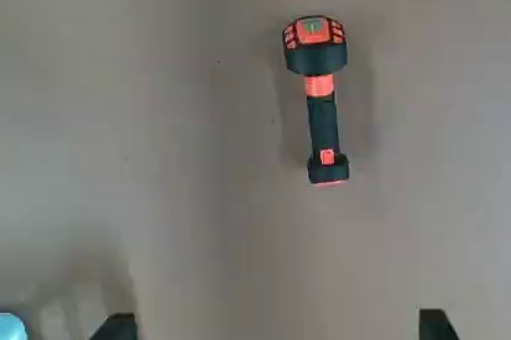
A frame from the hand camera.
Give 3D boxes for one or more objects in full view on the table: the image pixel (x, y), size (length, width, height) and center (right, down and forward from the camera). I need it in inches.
black and orange flashlight: [314, 47], [7.3, 2.6, 3.5], [3.0, -3.2, 21.5] in

